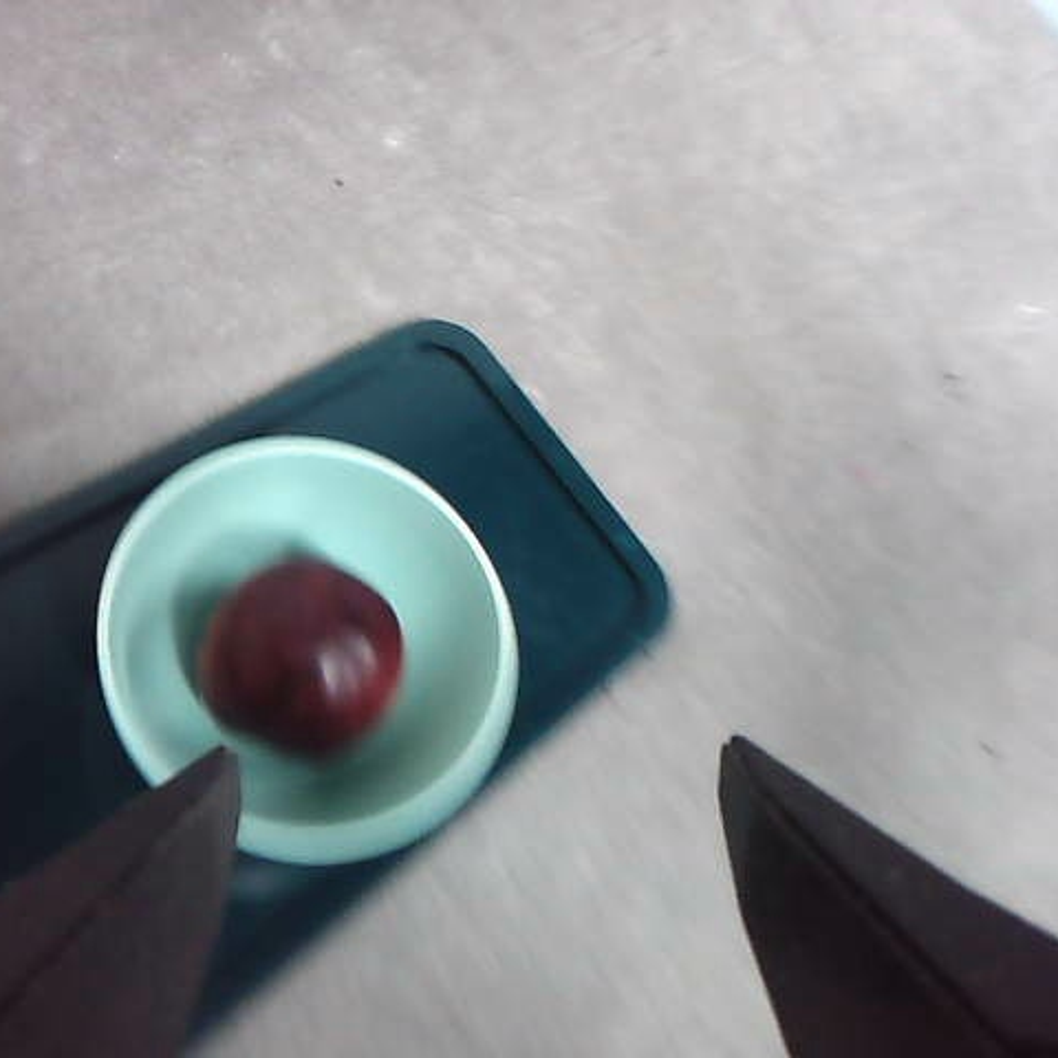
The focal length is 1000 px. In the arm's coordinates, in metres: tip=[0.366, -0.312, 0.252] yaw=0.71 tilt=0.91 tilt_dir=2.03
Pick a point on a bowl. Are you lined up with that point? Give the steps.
Bowl: at (450, 640)
Where the gripper would land, going straight down: (272, 966)
Error right in the image ≈ 0.043 m
Error up in the image ≈ 0.095 m
Image right, in the arm's axes = (cos(yaw), sin(yaw)) = (cos(0.71), sin(0.71)) = (0.758, 0.652)
Image up, in the arm's axes = (-sin(yaw), cos(yaw)) = (-0.652, 0.758)
Move = error right × image right + error up × image up = 0.043 × (0.758, 0.652) + 0.095 × (-0.652, 0.758) = (-0.029, 0.100) m
Goal = tip + move = (0.366, -0.312) + (-0.029, 0.100) = (0.337, -0.212) m
Distance to move = √((-0.029)² + 0.100²) = 0.104 m
Lined up (within 0.02 m)? 0.104 ≥ 0.02, so no
